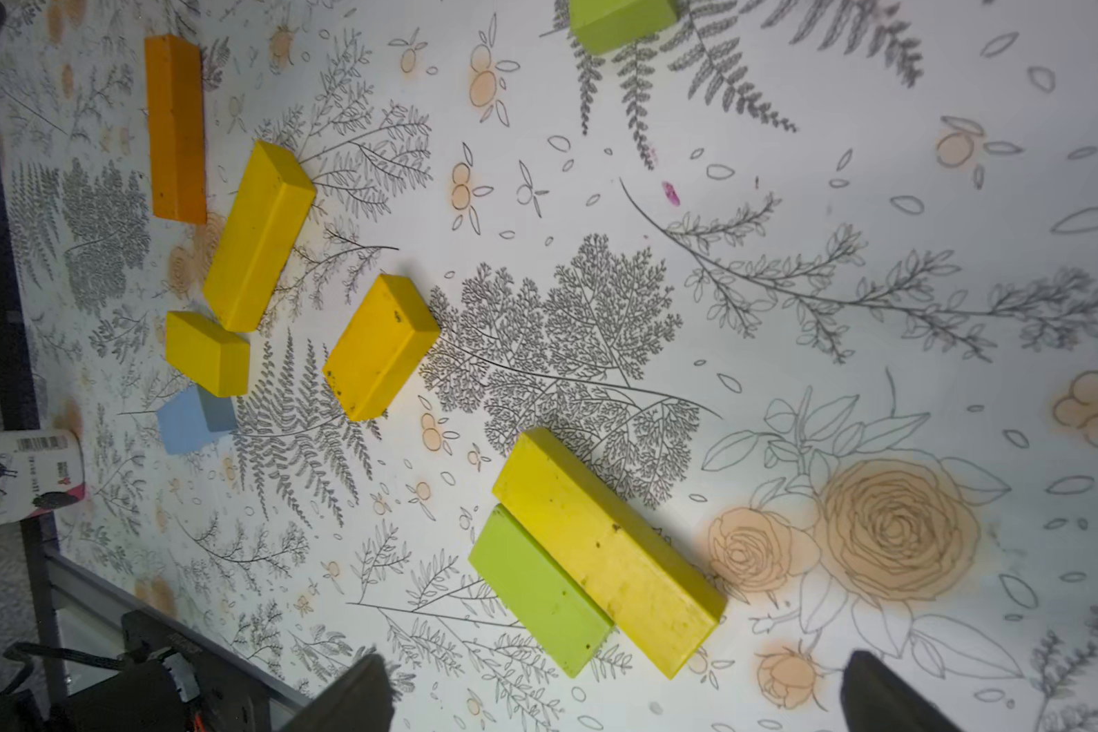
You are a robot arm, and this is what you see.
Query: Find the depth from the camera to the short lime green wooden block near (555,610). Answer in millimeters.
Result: It's roughly 166mm from the lens.
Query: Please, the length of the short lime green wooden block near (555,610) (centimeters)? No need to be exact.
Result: I'd put the short lime green wooden block near (555,610) at 6cm.
